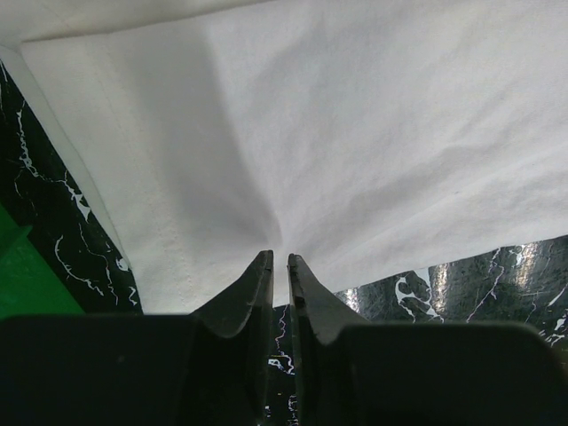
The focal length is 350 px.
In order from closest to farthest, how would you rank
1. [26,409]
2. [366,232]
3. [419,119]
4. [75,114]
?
1. [26,409]
2. [75,114]
3. [419,119]
4. [366,232]

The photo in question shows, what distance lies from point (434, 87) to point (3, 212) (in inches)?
7.54

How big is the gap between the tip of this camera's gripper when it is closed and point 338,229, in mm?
43

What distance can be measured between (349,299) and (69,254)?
15.8cm

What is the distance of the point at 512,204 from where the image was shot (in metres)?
0.193

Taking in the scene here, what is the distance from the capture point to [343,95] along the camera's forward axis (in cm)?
14.5

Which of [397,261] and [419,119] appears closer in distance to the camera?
[419,119]

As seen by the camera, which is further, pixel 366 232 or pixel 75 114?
pixel 366 232

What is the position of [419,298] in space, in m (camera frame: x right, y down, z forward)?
(0.090, 0.055, 0.231)

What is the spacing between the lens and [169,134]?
0.143 metres

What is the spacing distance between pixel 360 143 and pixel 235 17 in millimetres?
73

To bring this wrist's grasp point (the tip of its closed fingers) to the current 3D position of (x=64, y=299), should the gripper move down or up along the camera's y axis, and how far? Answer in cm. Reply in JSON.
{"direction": "down", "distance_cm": 2.1}

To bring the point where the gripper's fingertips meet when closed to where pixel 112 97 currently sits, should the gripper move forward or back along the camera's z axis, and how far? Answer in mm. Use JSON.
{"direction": "back", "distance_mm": 18}

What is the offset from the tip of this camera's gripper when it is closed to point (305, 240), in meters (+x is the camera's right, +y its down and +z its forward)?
(0.012, -0.007, 0.029)

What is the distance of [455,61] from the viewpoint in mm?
147

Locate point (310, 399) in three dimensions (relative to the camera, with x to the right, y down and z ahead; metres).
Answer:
(0.005, 0.036, 0.068)

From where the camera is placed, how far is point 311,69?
5.39 inches

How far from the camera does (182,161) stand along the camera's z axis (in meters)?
0.150

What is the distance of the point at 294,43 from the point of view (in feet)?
0.427

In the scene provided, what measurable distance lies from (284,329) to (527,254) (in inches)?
6.61

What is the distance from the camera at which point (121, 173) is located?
147mm

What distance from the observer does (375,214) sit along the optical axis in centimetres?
17.8

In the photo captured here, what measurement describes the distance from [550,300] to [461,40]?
22.3cm

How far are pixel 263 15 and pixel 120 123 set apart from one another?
69mm

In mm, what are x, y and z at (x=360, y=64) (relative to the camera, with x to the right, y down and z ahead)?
(30, -61, 139)

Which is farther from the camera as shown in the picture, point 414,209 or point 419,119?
point 414,209

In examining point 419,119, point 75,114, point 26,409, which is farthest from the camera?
point 419,119
